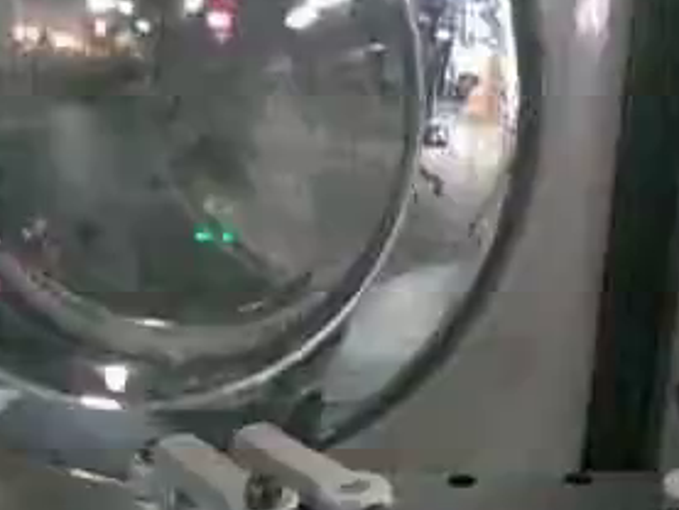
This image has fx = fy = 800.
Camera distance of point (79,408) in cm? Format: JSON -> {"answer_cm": 58.7}
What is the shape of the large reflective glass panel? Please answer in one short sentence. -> The glass panel is round.
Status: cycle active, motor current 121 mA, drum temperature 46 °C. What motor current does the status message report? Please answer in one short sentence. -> The reported motor current is 121 mA.
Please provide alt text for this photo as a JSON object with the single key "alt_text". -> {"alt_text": "Blurry close-up of a glossy, rounded glass panel with a shiny rim, reflecting lights, above pale gripper parts."}
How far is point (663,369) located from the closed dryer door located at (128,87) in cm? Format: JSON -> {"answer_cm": 45.5}
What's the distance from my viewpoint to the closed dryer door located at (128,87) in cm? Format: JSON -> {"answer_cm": 62.0}
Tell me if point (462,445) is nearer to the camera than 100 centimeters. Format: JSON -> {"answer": true}
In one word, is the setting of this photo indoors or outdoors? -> Indoors
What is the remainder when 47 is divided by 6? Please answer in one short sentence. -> The remainder is 5.
